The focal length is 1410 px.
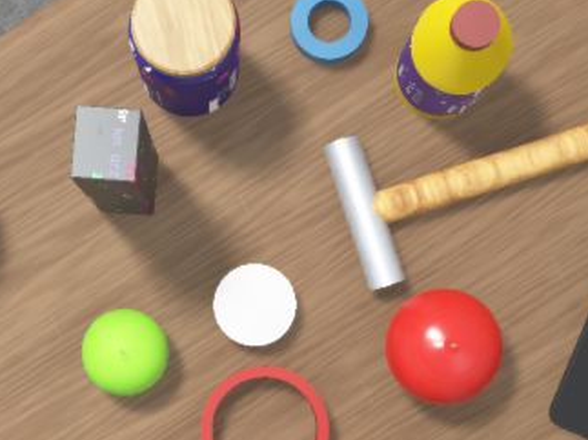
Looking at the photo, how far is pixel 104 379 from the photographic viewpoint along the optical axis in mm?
975

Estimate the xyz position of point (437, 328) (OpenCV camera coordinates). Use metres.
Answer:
(0.097, 0.074, 0.963)

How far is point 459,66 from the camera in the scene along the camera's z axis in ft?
3.02

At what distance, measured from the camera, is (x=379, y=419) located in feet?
3.37

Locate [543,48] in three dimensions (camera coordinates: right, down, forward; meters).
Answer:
(0.183, -0.126, 1.061)

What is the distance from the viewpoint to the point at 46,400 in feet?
3.34

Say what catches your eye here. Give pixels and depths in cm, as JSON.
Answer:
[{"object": "jar", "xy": [186, 42], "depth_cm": 89.9}]

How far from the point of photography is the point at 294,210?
40.98 inches

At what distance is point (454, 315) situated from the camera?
38.06 inches

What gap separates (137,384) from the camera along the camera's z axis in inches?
38.47

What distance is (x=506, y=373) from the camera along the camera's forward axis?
3.399ft
